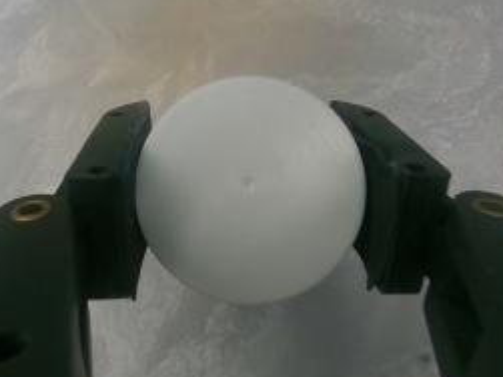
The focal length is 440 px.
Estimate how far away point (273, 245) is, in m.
0.087
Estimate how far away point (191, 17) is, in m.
0.187
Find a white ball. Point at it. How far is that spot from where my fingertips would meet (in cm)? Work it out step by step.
Where the fingertips would meet: pixel (236, 148), depth: about 10.8 cm
White ball: pixel (249, 169), depth: about 8.9 cm
Forward = object depth - fingertip depth = 8.9 - 10.8 = -1.9 cm
Right of the fingertips: about 0.2 cm
Down from the fingertips: about 0.5 cm
Distance = sqrt(forward^2 + right^2 + down^2) = sqrt((-1.9)^2 + 0.2^2 + 0.5^2) = 2.0 cm
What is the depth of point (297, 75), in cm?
15.9
